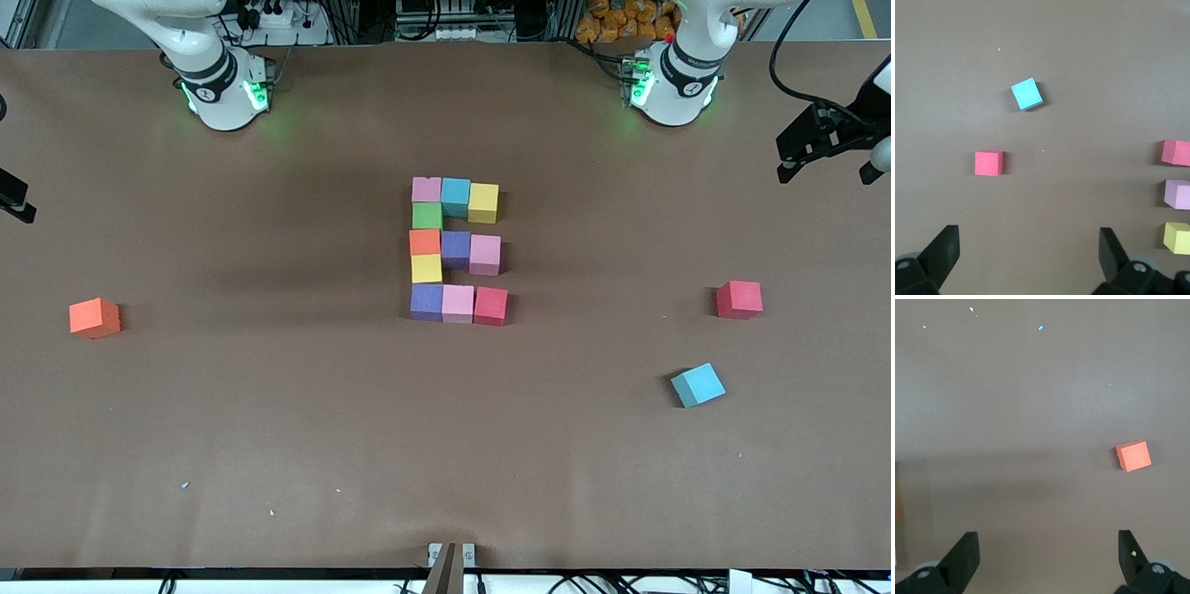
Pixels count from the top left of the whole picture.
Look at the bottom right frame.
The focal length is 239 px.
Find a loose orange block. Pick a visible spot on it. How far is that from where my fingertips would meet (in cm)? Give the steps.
Where the fingertips would meet: at (1049, 533), depth ~ 16.4 cm
Loose orange block: at (1133, 456), depth ~ 56.8 cm
Ahead = object depth - fingertip depth = 56.8 - 16.4 = 40.4 cm
Right of the fingertips ~ 17.4 cm
Down from the fingertips ~ -3.9 cm
Straight-line distance = sqrt(ahead**2 + right**2 + down**2) = sqrt(40.4**2 + 17.4**2 + (-3.9)**2) = 44.2 cm
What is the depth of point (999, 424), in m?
0.618
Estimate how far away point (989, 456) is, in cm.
62.7
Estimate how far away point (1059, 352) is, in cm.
59.8
